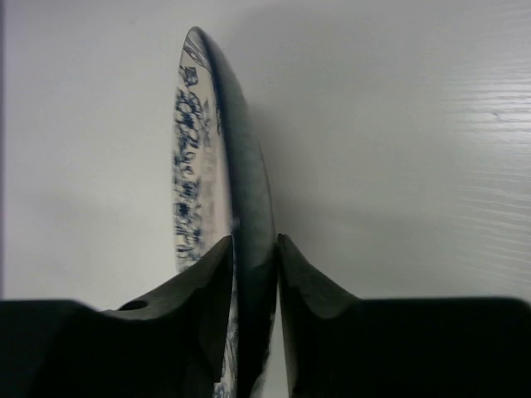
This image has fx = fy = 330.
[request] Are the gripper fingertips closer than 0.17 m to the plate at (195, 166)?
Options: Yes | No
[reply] Yes
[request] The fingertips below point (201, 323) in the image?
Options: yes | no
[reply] no
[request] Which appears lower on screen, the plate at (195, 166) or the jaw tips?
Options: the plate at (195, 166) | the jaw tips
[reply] the jaw tips
